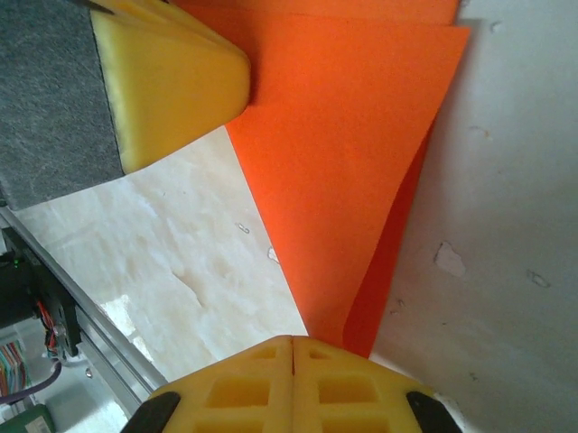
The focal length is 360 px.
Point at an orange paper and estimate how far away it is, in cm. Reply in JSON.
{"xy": [328, 139], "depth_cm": 8.8}
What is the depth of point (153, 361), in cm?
21.7
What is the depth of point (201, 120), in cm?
9.1
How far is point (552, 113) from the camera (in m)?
0.06
